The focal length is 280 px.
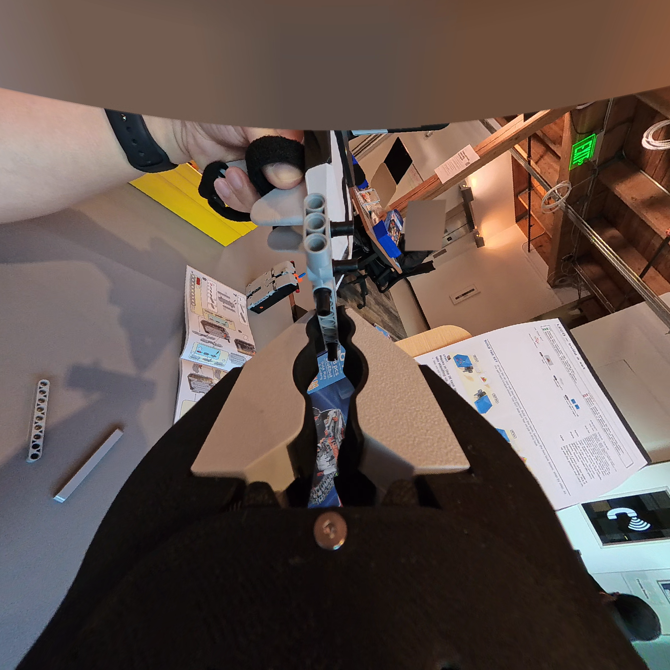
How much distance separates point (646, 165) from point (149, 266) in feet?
16.916

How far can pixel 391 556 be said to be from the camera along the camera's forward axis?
0.047m

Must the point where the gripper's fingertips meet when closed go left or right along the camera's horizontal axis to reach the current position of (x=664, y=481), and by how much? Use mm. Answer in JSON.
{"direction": "right", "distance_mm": 3526}

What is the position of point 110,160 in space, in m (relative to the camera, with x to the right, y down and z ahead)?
(-0.169, -0.132, 0.212)

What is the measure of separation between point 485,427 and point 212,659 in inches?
2.72

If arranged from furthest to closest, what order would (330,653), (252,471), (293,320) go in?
(293,320) > (252,471) > (330,653)

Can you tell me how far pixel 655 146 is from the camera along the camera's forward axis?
95.75 inches

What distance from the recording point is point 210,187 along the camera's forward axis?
0.214 m

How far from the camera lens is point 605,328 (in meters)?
3.662

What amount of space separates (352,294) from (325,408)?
312.3cm

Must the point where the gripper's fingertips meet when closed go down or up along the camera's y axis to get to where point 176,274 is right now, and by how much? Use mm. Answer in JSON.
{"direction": "up", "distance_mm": 85}

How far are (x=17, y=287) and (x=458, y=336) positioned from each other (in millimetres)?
604

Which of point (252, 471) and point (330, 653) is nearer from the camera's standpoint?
point (330, 653)

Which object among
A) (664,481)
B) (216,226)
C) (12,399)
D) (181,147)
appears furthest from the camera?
(664,481)

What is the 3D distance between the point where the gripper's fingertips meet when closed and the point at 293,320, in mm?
560

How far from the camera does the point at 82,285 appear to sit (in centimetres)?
33.1

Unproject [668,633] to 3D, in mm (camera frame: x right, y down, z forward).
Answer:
(3279, 2929, 2761)

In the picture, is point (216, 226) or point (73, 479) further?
point (216, 226)

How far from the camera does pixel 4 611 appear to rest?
19.7 centimetres

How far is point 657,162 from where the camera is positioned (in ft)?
10.153

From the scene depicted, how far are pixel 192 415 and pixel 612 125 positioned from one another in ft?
16.300

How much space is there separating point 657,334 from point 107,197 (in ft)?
16.810

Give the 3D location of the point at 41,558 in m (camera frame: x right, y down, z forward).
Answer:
(-0.230, 0.175, 0.220)

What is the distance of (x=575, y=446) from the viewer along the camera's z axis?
17.44 inches

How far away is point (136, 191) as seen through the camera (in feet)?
1.516

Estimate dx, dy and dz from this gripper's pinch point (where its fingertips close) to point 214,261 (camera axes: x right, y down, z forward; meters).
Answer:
(-0.233, -0.130, 0.394)

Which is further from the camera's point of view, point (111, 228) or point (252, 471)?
point (111, 228)
